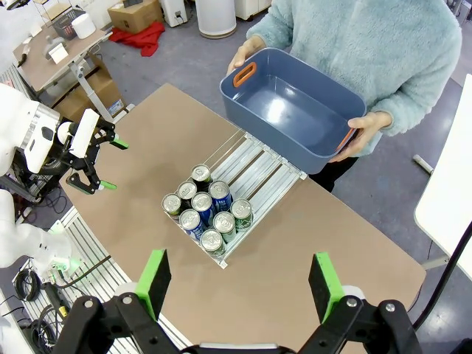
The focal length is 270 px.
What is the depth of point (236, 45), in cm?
237.5
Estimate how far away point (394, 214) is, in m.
1.658
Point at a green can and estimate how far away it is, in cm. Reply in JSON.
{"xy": [241, 209], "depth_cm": 63.2}
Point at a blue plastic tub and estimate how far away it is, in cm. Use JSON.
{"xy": [279, 99], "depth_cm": 65.4}
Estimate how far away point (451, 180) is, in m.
0.781
